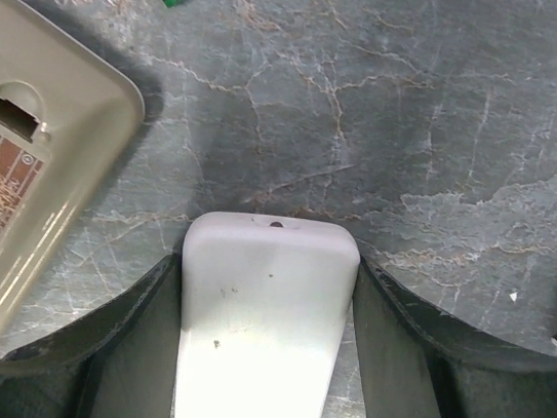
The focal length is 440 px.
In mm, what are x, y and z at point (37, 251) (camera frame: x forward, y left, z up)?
(127, 70, -12)

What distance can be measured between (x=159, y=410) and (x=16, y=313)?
0.068 metres

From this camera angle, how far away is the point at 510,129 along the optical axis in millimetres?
137

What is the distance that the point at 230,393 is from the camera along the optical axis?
14.8 cm

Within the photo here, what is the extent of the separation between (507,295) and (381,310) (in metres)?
0.083

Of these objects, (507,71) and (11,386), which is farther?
(507,71)

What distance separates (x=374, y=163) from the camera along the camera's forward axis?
139mm

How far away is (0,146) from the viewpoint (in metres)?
0.122

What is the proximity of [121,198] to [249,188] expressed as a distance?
0.041 metres

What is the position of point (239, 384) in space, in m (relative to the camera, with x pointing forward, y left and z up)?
(0.147, 0.013, -0.058)

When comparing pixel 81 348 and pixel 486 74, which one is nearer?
pixel 81 348

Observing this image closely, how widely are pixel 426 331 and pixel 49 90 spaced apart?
10.1 cm

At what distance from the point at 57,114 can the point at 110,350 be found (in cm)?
6.2

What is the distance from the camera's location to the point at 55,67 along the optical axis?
106mm

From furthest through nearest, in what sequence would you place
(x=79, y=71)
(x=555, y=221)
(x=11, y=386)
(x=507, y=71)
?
(x=555, y=221), (x=507, y=71), (x=79, y=71), (x=11, y=386)

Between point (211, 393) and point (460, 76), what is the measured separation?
12.7 cm

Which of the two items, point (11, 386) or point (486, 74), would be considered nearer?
point (11, 386)

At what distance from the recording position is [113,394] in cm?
7.6

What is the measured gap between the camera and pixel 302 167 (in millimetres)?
139

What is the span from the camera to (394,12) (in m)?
0.122

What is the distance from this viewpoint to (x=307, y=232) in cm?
12.9

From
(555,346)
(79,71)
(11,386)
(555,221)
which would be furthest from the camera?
(555,346)

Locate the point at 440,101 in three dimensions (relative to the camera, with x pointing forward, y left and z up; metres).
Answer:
(0.132, -0.048, 0.032)
